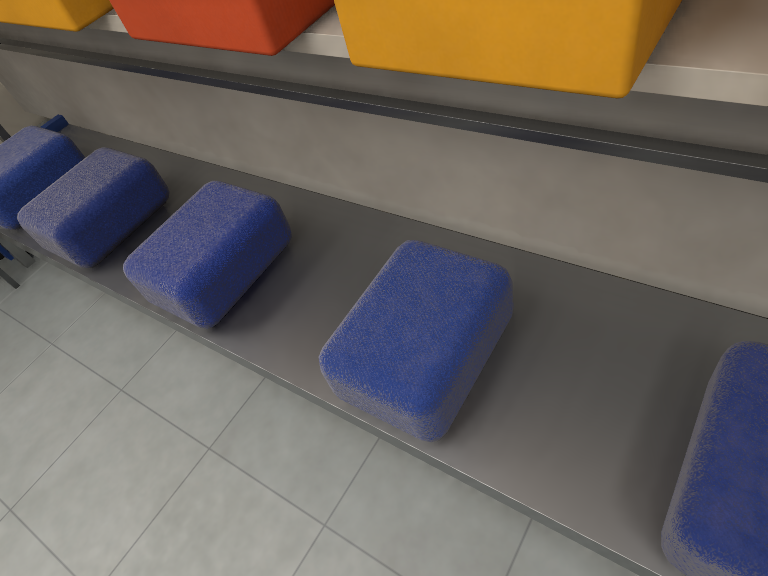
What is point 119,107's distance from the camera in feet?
9.551

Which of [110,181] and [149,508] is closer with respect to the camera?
[149,508]

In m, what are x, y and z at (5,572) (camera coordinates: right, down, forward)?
(-1.411, 1.061, 1.994)

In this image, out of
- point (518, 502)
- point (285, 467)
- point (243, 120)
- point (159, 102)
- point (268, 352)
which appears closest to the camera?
point (518, 502)

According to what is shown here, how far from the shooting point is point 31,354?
2.703 m

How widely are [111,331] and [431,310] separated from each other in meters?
1.955

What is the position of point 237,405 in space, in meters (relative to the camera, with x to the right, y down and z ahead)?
(-0.614, 0.492, 2.241)

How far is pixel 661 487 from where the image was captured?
1260 millimetres

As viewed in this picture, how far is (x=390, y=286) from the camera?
4.975 feet

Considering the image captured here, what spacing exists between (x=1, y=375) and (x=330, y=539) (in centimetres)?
195.5

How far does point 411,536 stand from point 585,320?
903 millimetres

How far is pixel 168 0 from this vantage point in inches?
45.55

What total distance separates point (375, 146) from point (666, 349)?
1190 millimetres

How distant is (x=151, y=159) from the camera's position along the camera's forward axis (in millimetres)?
2716

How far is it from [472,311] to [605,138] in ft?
1.895

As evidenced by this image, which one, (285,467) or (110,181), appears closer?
(285,467)

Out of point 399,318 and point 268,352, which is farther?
point 268,352

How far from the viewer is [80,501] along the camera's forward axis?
2.115 m

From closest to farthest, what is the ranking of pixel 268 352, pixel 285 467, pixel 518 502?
pixel 518 502, pixel 268 352, pixel 285 467

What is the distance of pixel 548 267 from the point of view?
1.741 meters

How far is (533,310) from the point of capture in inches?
64.92

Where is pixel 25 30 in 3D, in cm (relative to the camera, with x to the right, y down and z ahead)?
(-190.1, -136.5, 283.6)

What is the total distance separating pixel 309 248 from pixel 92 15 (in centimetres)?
97.7
